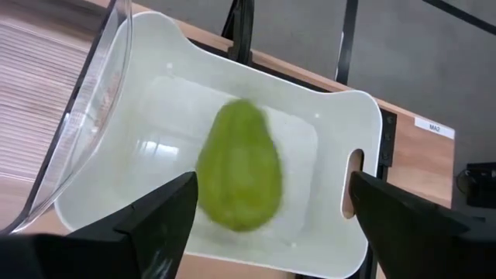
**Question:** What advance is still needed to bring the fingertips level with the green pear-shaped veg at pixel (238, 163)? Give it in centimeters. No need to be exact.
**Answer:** 7 cm

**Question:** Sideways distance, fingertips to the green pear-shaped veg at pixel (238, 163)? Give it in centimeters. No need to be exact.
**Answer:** left 2 cm

